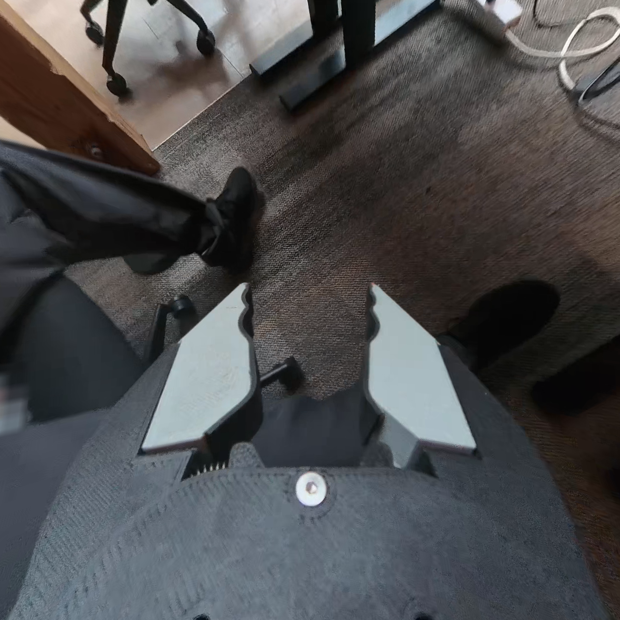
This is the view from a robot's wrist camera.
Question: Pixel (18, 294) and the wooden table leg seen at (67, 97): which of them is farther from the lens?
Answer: wooden table leg seen at (67, 97)

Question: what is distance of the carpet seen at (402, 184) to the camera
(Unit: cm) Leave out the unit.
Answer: 71.2

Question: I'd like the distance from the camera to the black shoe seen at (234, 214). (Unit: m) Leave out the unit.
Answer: 0.712

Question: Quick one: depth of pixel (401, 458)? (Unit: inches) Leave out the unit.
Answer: 2.4

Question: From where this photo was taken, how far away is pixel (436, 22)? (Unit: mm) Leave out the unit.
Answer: 802

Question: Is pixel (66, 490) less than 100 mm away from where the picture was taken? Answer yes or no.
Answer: Yes

